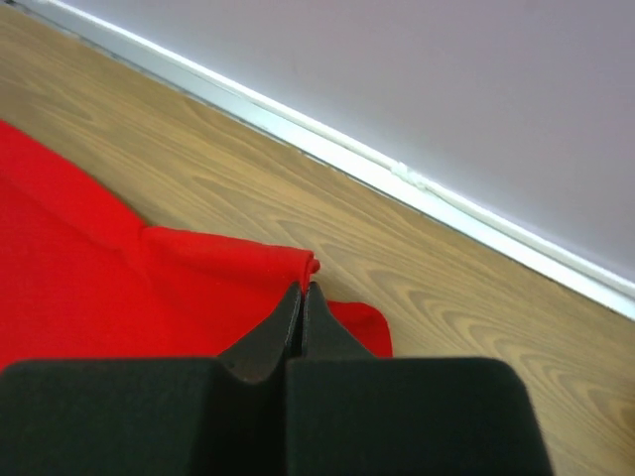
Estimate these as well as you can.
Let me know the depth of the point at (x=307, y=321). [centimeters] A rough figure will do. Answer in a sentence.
From where the picture was taken, the point at (x=307, y=321) is about 10 cm away.

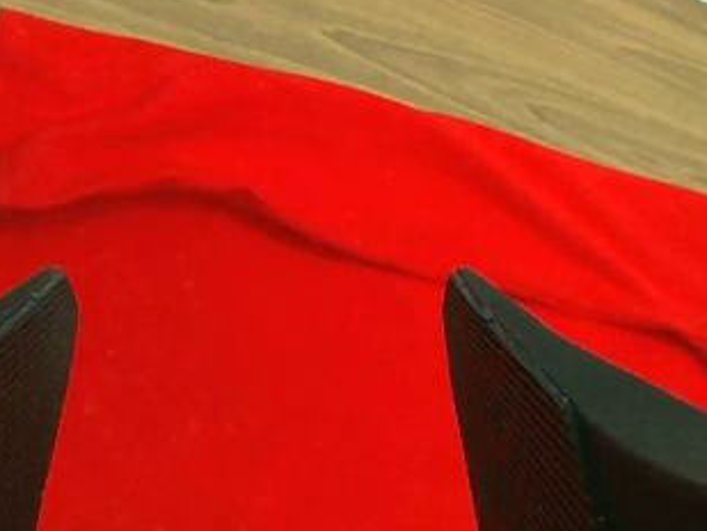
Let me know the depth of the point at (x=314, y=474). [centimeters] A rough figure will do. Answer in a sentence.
From where the picture was taken, the point at (x=314, y=474) is about 37 cm away.

